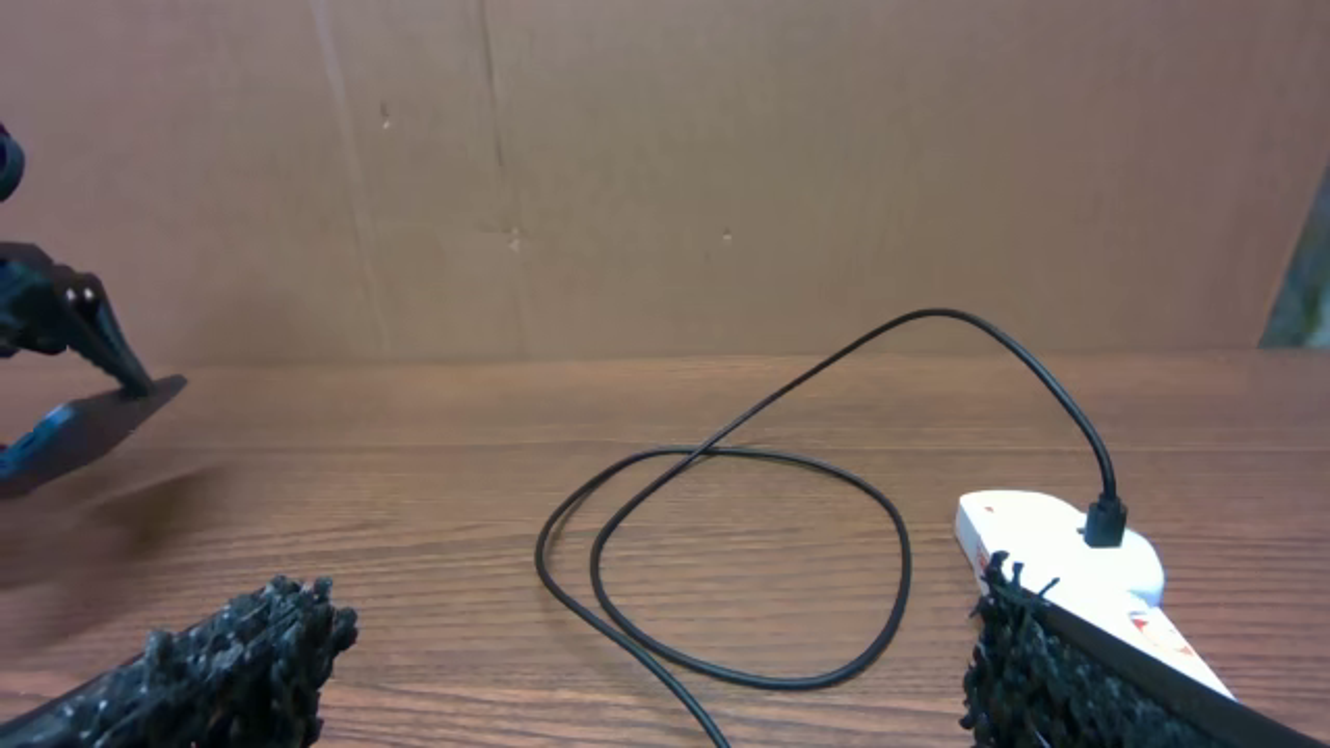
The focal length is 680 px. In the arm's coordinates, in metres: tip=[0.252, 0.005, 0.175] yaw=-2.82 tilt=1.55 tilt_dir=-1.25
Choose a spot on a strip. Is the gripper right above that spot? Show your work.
Strip: at (1060, 549)
Where the gripper would land: below the image
Offset right in the image: about 0.168 m
Offset up in the image: about 0.160 m
Image right, in the arm's axes = (cos(yaw), sin(yaw)) = (cos(-2.82), sin(-2.82)) = (-0.949, -0.316)
Image up, in the arm's axes = (-sin(yaw), cos(yaw)) = (0.316, -0.949)
Move = offset right * image right + offset up * image up = 0.168 * (-0.949, -0.316) + 0.160 * (0.316, -0.949) = (-0.109, -0.205) m
New position = tip + move = (0.252, 0.005) + (-0.109, -0.205) = (0.143, -0.200) m
Distance to move = sqrt((-0.109)^2 + (-0.205)^2) = 0.232 m
Lined up (within 0.02 m)? 0.232 >= 0.02, so no
